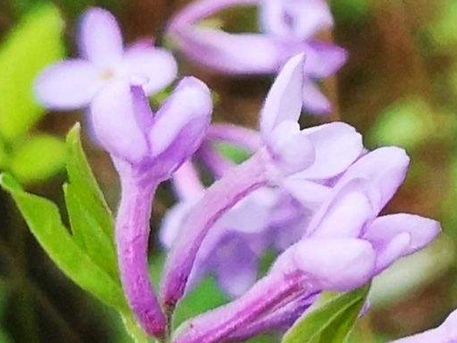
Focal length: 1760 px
Question: How far into the scene is the green leaf at [87, 208], counting from the camera?
1: 2.4 cm
2: 6.2 cm
3: 9.8 cm
4: 3.9 cm
Answer: 3: 9.8 cm

Question: Between the leaf pair at [84, 226] and the flower petal at [283, 97], what's the distance?
1: 2.6 cm
2: 1.3 cm
Answer: 2: 1.3 cm

Question: What is the depth value of the flower petal at [283, 97]?
1: 54.6 cm
2: 17.4 cm
3: 9.8 cm
4: 30.8 cm
Answer: 3: 9.8 cm

